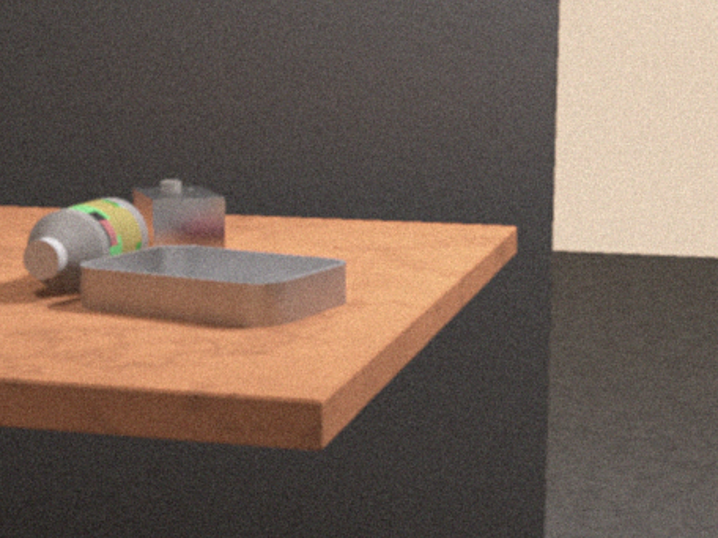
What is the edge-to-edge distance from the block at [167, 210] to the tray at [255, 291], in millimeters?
109
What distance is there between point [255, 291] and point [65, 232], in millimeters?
192
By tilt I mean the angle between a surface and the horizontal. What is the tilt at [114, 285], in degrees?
90
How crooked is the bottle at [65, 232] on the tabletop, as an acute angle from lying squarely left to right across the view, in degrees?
76
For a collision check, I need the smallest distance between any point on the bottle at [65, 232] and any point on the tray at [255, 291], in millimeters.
7
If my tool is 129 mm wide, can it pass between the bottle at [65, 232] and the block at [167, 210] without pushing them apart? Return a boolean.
False
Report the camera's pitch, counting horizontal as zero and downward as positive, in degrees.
9
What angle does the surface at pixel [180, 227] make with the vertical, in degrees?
0
